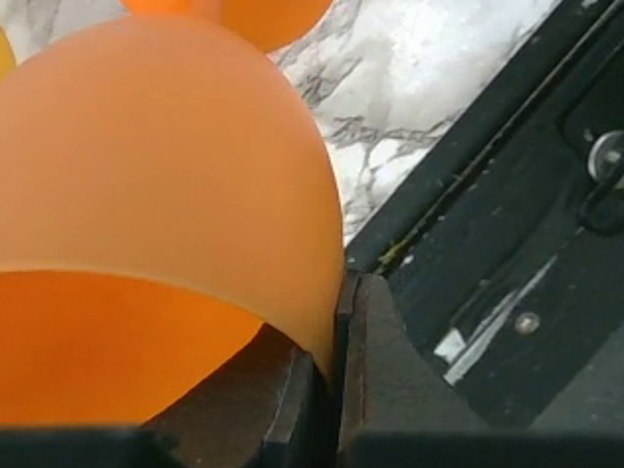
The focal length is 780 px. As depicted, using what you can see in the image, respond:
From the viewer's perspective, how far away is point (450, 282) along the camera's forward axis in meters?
0.40

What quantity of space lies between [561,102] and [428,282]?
0.367 feet

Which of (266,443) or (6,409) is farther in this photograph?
(6,409)

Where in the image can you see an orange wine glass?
[115,207]

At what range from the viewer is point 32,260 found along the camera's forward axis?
95mm

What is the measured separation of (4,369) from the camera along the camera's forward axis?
14.5cm

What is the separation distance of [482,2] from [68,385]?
27.1 cm

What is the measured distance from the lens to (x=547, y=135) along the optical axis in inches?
14.80

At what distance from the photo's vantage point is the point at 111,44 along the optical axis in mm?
132

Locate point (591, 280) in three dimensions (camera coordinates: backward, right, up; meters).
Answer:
(-0.402, 0.148, -0.025)

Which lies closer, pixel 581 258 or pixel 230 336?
pixel 230 336

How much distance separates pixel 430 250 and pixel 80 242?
1.001 ft

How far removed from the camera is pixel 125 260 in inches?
3.82

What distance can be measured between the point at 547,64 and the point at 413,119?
0.08m

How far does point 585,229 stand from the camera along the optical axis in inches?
15.38

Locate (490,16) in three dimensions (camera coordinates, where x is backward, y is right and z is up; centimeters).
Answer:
(-35.2, 8.3, 10.1)

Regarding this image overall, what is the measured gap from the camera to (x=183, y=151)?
0.11m

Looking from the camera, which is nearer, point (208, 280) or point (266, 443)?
point (266, 443)
